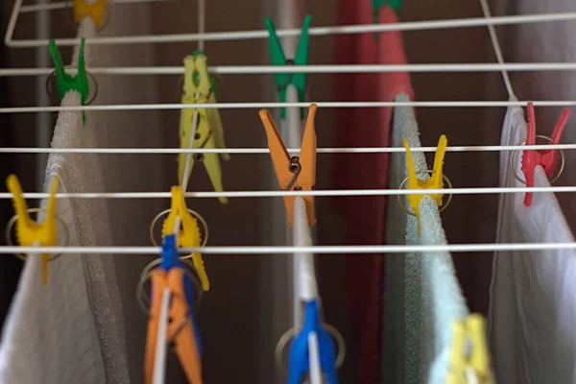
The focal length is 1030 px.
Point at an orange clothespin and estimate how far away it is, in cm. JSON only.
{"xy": [295, 164], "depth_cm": 51.2}
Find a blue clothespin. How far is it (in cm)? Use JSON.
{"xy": [188, 285], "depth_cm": 46.0}
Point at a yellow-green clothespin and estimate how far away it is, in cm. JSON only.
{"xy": [204, 122], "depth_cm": 57.6}
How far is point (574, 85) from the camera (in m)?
0.636
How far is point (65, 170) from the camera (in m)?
0.523
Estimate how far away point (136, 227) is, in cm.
67.5
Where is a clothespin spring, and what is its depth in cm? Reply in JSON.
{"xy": [293, 334], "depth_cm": 47.0}
